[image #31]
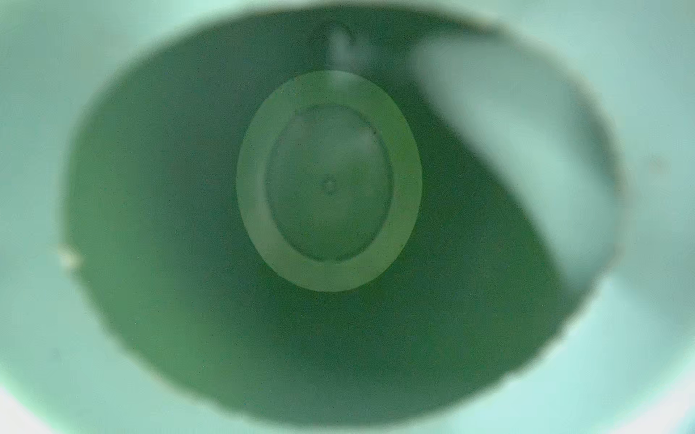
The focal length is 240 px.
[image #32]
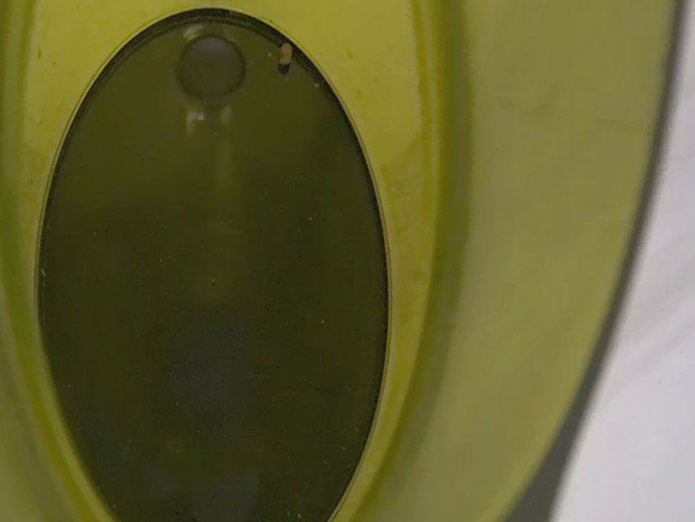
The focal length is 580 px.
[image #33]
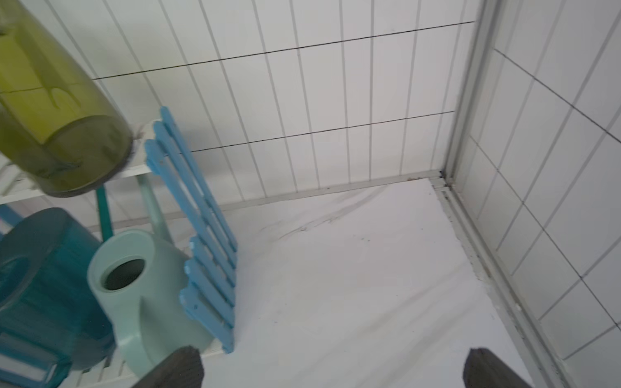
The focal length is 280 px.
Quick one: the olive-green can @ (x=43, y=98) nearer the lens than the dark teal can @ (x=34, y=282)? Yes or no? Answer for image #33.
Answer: yes
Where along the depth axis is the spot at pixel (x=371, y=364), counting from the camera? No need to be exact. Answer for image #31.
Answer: 6 cm
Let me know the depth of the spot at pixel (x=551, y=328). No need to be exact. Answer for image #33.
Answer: 41 cm
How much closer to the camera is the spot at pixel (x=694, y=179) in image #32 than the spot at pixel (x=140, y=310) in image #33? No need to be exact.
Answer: 4 cm
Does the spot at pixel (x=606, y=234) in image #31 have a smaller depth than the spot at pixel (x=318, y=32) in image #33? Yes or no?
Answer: yes
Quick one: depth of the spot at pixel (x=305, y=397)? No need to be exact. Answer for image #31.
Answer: 4 cm
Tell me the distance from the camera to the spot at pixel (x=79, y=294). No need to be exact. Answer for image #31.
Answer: 3 cm
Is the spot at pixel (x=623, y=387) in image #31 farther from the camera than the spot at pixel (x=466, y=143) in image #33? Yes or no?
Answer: no
